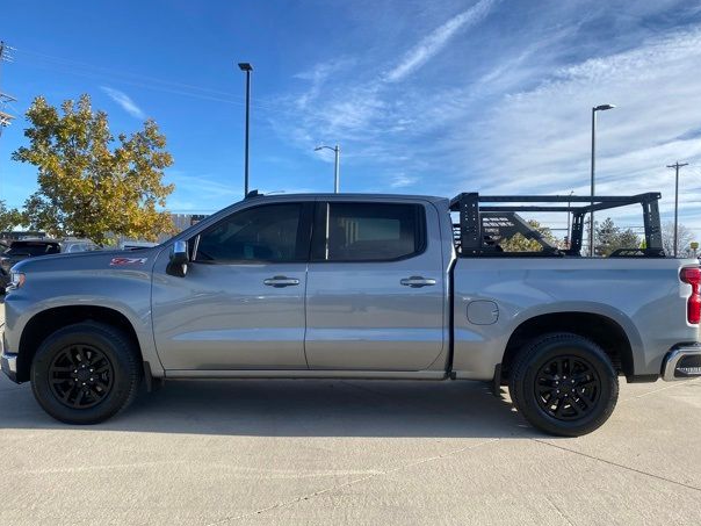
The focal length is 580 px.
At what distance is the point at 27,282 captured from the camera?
485 cm

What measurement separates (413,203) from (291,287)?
50.0 inches

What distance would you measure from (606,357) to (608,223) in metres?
15.3

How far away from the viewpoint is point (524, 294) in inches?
184

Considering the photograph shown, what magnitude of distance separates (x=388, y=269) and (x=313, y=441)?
149 cm

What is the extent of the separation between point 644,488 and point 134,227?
17762 mm

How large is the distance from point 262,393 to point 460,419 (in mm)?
2099

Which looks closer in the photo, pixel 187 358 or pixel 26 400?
pixel 187 358

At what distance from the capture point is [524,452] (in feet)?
14.4

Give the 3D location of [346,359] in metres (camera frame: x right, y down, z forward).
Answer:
(-0.03, 0.79, 4.78)

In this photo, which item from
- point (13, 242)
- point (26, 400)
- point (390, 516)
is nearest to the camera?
point (390, 516)

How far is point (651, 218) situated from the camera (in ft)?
17.4

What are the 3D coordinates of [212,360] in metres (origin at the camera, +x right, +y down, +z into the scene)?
(-1.14, 0.81, 4.82)

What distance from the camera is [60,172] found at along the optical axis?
17753 mm

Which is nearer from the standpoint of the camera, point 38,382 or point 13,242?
point 38,382

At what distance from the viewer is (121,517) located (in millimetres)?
3276

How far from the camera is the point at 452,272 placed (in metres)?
4.73

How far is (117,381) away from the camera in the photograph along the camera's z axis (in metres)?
4.77

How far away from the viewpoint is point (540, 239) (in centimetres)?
569

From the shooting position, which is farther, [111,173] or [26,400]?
[111,173]

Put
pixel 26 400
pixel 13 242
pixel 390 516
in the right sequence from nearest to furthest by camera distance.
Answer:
pixel 390 516
pixel 26 400
pixel 13 242

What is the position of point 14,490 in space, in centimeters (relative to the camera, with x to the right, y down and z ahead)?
(-209, 142, 360)

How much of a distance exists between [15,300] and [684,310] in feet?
18.0
